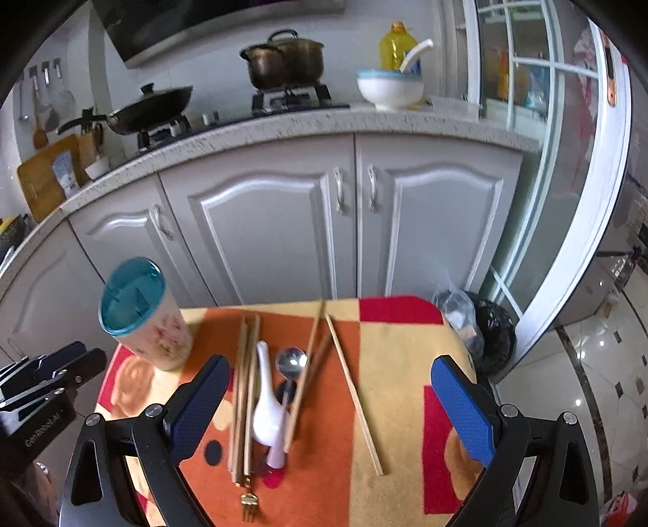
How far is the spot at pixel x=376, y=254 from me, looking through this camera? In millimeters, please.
640

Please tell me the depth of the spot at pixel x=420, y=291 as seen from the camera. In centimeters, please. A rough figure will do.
75

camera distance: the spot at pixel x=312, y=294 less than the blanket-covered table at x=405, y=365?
No

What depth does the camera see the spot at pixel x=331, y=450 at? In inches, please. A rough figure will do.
9

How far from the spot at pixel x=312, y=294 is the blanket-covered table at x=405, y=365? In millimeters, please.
461

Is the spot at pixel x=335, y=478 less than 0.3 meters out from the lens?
Yes

